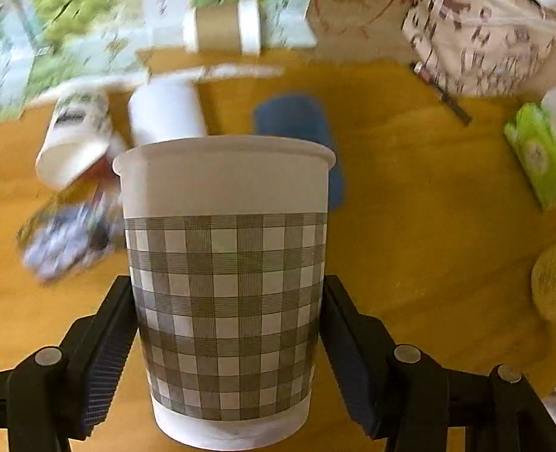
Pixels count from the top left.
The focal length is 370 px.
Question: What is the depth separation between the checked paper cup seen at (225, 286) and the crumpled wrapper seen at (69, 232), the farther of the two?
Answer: 0.14 metres

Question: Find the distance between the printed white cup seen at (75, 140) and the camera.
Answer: 0.25 metres

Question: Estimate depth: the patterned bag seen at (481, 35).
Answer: 0.34 metres

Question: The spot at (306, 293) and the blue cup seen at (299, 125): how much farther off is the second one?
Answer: 0.20 metres

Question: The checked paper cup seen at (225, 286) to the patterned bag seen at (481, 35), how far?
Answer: 0.43 metres

